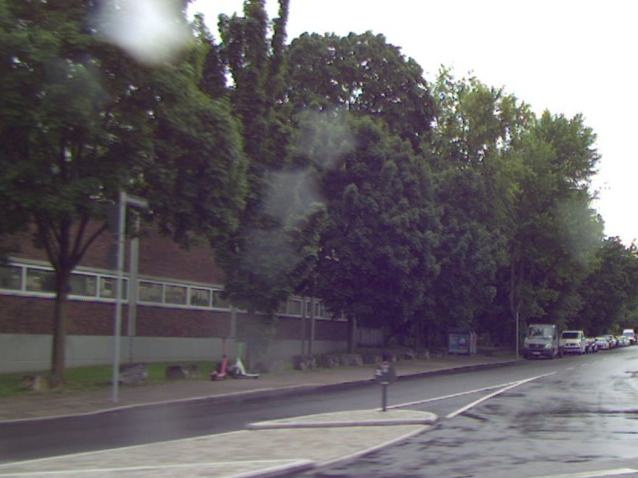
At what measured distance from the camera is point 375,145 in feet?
116

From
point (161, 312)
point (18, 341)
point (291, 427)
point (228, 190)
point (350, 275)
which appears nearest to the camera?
point (291, 427)

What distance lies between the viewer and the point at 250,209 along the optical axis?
2833 cm

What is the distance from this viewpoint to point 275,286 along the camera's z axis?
1102 inches

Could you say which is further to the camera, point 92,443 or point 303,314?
point 303,314

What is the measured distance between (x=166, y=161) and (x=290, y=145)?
11.1 m

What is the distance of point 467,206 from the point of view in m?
46.9

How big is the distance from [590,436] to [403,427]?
9.39ft

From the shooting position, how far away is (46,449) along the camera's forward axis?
1034 cm

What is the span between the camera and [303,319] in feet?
144

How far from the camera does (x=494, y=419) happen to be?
13521 mm

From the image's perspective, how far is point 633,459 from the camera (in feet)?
29.8

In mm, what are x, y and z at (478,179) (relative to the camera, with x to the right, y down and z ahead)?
(8798, -3119, 45173)

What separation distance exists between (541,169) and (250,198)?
3653 centimetres

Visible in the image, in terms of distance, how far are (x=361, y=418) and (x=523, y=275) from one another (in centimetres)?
5394

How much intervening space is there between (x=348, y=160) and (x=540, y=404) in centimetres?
2057

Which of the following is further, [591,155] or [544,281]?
[544,281]

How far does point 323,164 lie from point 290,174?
618 centimetres

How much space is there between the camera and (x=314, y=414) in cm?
1348

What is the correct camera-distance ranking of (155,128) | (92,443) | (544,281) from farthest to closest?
1. (544,281)
2. (155,128)
3. (92,443)

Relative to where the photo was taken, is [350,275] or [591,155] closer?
[350,275]

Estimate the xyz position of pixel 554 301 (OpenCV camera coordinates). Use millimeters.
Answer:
(19996, 5006, 68471)

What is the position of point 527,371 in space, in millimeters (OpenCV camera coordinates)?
(7401, 4479, 28459)
